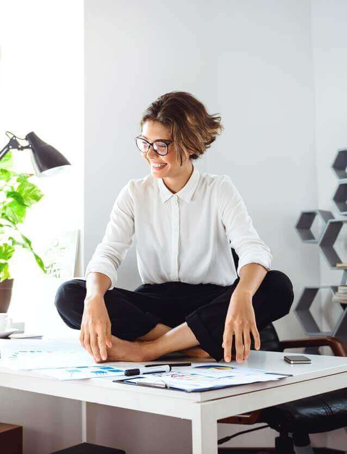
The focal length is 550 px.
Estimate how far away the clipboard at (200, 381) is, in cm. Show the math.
Opposite edges: (114, 381), (282, 379)
True size across the view ~ 31.9 cm
Apparent size = sqrt((282 - 114)**2 + (381 - 379)**2) = 168 px
Distance from the camera = focal length * true size / apparent size = 550 * 31.9 / 168 = 104.4 cm
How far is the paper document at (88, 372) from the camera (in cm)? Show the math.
Opposite edges: (35, 372), (129, 368)
True size across the view ~ 21.3 cm
Apparent size = sqrt((129 - 35)**2 + (372 - 368)**2) = 94 px
Distance from the camera = focal length * true size / apparent size = 550 * 21.3 / 94 = 124.6 cm
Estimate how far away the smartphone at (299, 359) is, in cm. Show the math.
Opposite edges: (283, 359), (310, 359)
True size across the view ~ 6.8 cm
Apparent size = 310 - 283 = 27 px
Distance from the camera = focal length * true size / apparent size = 550 * 6.8 / 27 = 138.5 cm
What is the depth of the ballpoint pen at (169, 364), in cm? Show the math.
Opposite edges: (144, 366), (191, 364)
True size across the view ~ 11.4 cm
Apparent size = sqrt((191 - 144)**2 + (366 - 364)**2) = 47 px
Distance from the camera = focal length * true size / apparent size = 550 * 11.4 / 47 = 133.4 cm
